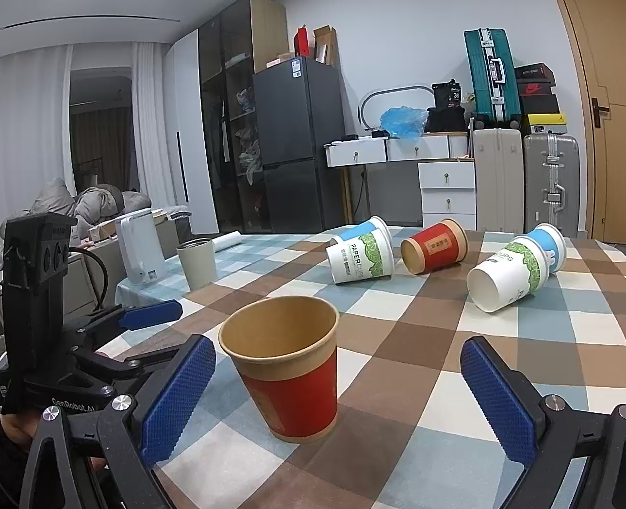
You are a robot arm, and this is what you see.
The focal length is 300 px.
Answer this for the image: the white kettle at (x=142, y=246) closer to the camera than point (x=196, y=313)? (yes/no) No
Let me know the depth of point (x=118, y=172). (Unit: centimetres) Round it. Around 365 cm.
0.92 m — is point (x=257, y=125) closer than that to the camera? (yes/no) No
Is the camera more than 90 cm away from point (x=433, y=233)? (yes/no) No
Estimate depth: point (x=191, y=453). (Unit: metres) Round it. 0.17 m or so.
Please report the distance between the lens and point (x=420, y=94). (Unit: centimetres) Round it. It's roughly 191 cm from the lens.
